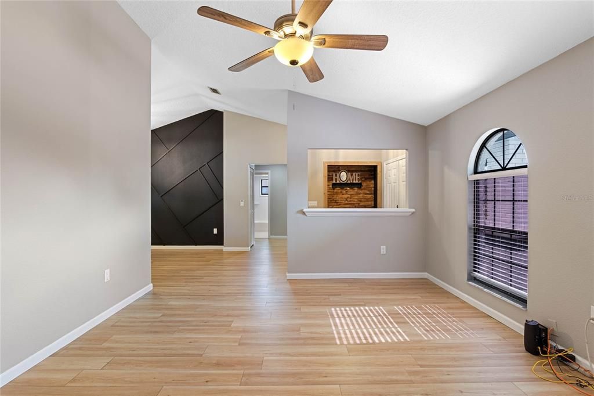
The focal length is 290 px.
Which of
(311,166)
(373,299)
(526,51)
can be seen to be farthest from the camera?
(311,166)

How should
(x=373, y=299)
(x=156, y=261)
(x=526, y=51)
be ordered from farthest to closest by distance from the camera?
(x=156, y=261)
(x=373, y=299)
(x=526, y=51)

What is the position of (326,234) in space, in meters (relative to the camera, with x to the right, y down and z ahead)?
(0.44, 0.53, 4.24)

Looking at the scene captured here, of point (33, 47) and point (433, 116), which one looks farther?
point (433, 116)

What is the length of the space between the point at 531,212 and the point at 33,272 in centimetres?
382

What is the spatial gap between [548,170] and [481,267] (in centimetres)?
133

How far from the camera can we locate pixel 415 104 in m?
3.61

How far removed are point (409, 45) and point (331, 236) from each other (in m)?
2.59

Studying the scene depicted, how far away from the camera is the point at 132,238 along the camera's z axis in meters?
3.30

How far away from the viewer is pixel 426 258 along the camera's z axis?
4250 mm

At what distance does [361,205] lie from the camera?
7117 millimetres

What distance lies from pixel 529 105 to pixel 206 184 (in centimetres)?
608

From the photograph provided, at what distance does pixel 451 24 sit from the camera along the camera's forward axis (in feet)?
7.09

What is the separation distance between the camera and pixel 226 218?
6.69 meters

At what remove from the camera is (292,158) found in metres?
4.22

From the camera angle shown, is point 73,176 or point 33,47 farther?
point 73,176

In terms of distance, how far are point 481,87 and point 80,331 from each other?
14.0 ft

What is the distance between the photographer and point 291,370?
1.96 metres

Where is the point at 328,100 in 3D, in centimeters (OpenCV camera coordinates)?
(46, -143, 421)

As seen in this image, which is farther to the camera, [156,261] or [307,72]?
[156,261]

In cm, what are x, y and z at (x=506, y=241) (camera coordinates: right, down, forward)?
(203, 43, 280)

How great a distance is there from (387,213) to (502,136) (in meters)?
1.79

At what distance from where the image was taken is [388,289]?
146 inches
